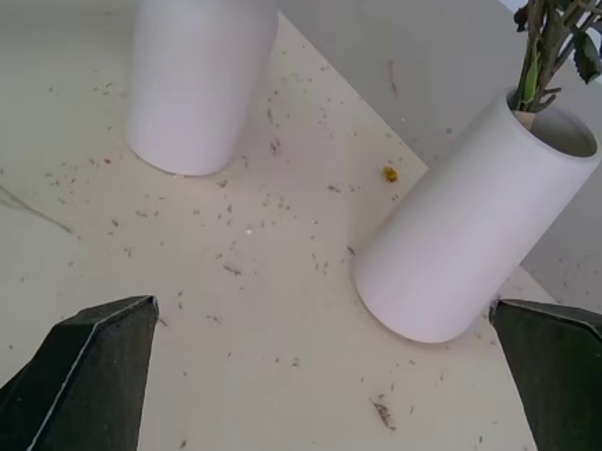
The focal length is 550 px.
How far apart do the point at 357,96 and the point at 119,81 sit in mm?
206

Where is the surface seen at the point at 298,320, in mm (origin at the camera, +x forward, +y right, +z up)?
(310, -1, -54)

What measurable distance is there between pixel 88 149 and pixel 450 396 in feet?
0.855

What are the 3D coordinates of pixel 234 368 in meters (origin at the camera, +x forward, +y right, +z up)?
(0.274, -0.033, -0.072)

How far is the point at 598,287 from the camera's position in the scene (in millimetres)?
439

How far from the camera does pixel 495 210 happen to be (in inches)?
10.44

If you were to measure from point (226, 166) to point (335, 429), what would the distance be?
7.25 inches

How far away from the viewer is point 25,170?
1.013ft

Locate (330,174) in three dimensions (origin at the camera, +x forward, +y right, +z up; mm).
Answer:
(408, 22, 37)

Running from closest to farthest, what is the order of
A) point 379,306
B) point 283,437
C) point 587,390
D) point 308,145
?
point 587,390
point 283,437
point 379,306
point 308,145

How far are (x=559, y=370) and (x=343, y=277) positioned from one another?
0.855 feet

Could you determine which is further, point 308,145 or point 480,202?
point 308,145

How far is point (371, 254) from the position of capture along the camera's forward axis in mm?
324

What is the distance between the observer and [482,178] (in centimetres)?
26.4

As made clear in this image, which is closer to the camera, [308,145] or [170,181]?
[170,181]

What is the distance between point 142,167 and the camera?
0.343m

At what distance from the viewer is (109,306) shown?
0.304 ft

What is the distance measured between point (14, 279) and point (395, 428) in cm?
20.6

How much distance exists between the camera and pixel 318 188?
39.2 cm

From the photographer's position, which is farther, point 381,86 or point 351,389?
point 381,86

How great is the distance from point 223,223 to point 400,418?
152 millimetres

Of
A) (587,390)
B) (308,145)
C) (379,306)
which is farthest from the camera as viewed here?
(308,145)

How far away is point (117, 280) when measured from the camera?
283mm
